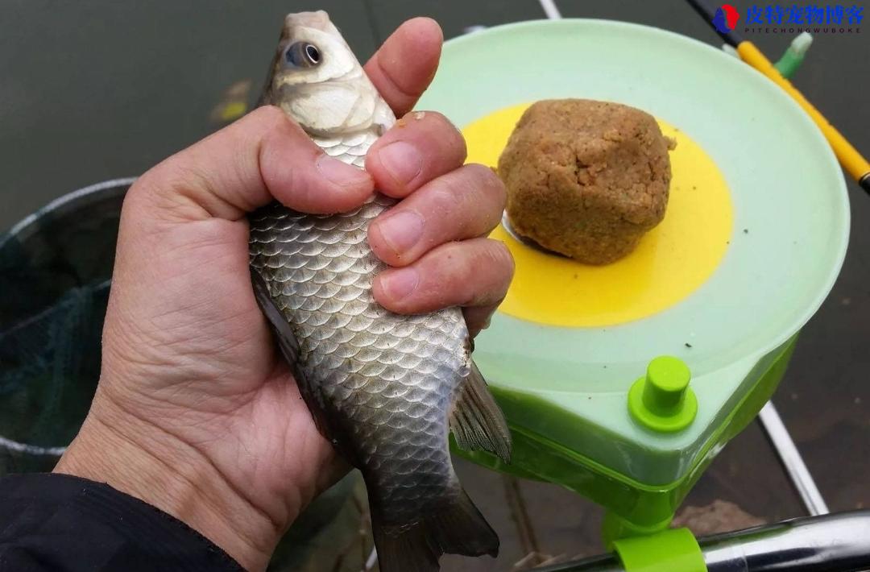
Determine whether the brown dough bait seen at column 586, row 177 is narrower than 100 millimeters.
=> yes
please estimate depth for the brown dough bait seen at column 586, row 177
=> It's roughly 0.347 meters from the lens.
